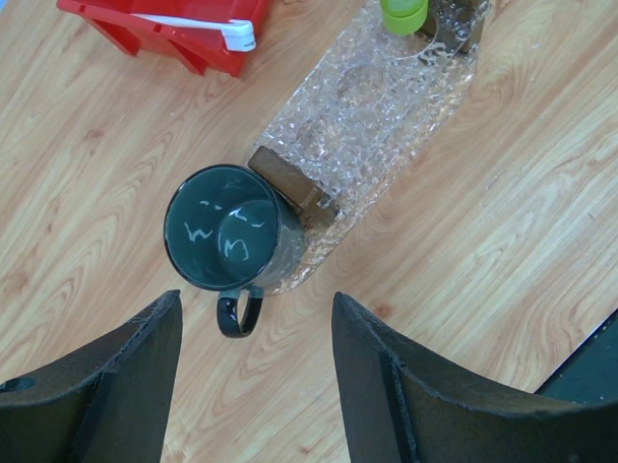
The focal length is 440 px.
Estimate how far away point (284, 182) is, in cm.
30.6
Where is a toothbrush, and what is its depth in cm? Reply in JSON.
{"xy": [238, 30], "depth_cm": 36.0}
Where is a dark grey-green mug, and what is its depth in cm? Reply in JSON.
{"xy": [232, 230], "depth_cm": 39.4}
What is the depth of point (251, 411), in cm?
38.2
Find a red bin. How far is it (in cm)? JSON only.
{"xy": [190, 45], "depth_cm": 36.8}
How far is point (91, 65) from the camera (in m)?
0.489
